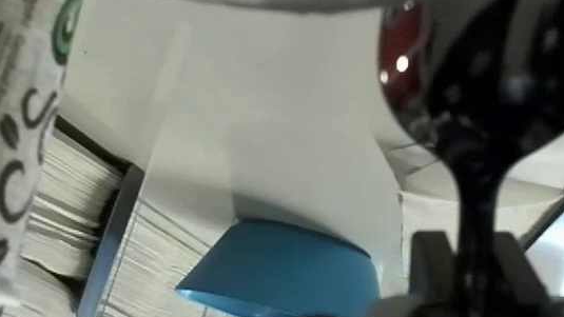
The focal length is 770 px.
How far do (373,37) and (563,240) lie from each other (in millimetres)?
193

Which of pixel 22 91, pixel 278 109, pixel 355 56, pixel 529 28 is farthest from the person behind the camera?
pixel 278 109

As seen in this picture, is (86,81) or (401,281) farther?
(401,281)

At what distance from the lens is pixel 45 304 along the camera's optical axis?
0.470 m

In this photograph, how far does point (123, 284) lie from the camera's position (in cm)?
68.1

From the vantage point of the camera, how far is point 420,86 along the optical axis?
148 mm

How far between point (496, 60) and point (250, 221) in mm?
449

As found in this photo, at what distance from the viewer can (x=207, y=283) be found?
0.548 m

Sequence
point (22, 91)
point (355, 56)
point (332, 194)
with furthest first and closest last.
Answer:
point (332, 194), point (355, 56), point (22, 91)

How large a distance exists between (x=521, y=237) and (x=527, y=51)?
0.963 ft

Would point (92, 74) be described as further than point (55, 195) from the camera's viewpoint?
No

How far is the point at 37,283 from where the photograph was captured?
46.3cm

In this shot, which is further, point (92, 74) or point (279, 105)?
point (92, 74)

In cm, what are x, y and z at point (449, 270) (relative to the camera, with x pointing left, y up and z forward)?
(-3.3, -2.2, 14.9)

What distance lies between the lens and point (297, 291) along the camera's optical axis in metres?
0.523

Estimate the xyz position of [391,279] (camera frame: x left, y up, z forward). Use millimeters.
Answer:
(-91, -101, 635)

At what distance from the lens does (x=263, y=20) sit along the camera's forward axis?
0.268m

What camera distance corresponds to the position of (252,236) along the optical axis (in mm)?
564

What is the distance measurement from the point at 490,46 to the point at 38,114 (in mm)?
95

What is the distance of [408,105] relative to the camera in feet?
0.499

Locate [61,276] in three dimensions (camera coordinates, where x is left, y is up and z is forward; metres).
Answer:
(0.141, -0.076, 0.500)

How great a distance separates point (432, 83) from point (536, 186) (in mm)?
209

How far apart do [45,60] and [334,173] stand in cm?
25.3
